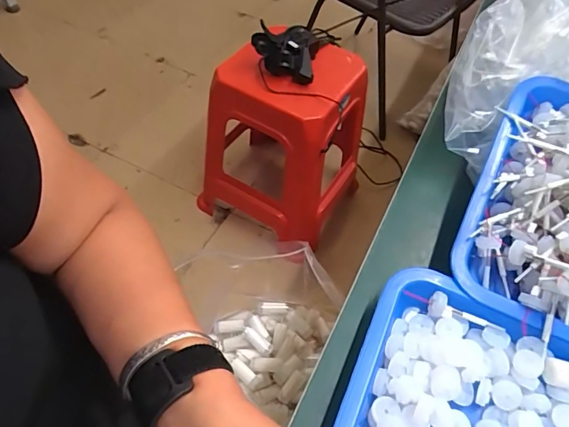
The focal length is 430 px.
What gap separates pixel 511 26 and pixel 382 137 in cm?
119.5

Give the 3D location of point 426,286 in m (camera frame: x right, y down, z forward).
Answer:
(0.119, 0.061, 0.359)

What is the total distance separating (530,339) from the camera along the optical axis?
13.38 inches

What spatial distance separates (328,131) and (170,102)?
3.271 ft

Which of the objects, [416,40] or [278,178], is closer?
[278,178]

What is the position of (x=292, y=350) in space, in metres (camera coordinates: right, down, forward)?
(0.012, 0.213, 0.661)

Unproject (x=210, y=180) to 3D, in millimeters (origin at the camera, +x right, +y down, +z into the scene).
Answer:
(-207, -91, 1188)

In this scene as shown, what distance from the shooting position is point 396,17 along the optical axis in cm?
135.7

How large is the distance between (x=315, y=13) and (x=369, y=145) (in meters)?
0.546

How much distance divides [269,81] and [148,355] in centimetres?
82.3

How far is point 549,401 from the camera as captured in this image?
323mm

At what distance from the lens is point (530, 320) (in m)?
0.344

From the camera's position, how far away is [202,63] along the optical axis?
1.701 m

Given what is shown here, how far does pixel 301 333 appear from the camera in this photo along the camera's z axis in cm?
69.2

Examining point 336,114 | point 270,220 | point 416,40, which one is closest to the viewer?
point 336,114

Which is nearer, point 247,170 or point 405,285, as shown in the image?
point 405,285

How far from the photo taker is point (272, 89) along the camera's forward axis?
0.986 meters

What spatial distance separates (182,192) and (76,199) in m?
1.095

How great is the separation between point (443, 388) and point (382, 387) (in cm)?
4.4

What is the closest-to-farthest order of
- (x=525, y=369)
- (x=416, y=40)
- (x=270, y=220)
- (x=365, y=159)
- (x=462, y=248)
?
(x=525, y=369)
(x=462, y=248)
(x=270, y=220)
(x=365, y=159)
(x=416, y=40)

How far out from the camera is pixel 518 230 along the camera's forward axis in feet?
1.216

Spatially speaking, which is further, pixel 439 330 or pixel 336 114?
pixel 336 114

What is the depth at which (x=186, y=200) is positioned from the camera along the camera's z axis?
136.8cm
